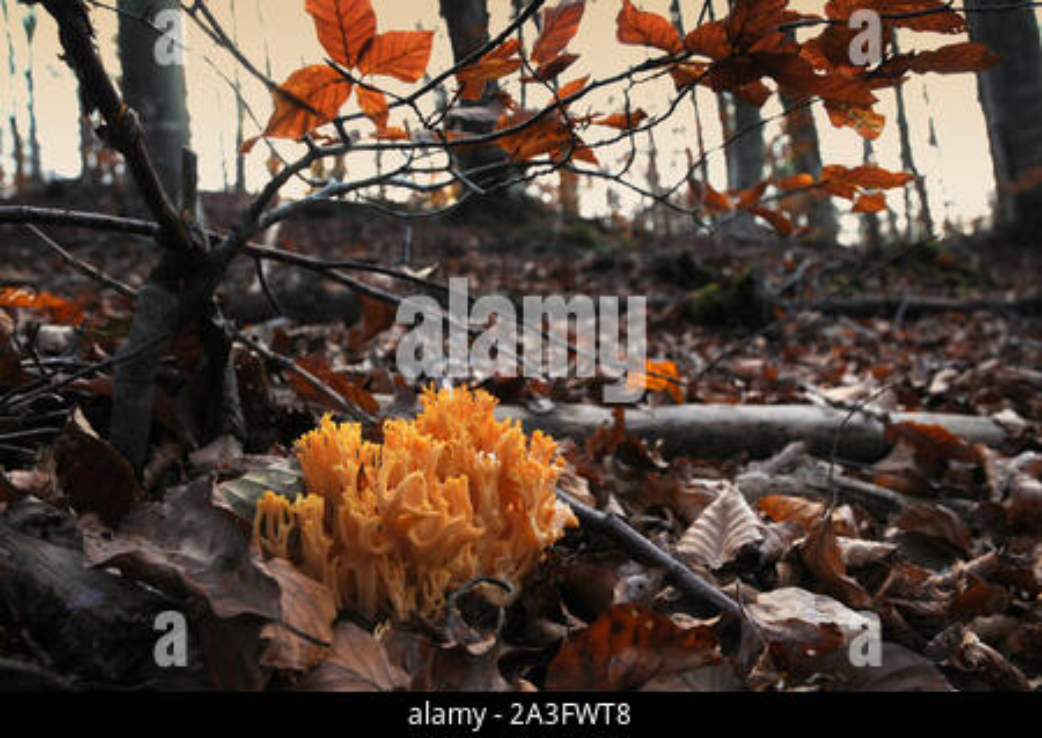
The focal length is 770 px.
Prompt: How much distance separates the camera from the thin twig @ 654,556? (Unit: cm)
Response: From where the picture was taken, the thin twig @ 654,556 is about 31.2 cm away.

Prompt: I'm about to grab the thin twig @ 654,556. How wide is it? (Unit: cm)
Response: The thin twig @ 654,556 measures 0.7 cm across.

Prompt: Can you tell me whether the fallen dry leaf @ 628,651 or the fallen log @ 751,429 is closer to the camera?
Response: Of the two, the fallen dry leaf @ 628,651 and the fallen log @ 751,429, the one nearest the camera is the fallen dry leaf.

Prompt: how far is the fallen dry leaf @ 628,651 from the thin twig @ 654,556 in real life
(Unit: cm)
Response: The estimated distance from the fallen dry leaf @ 628,651 to the thin twig @ 654,556 is 6.3 cm.

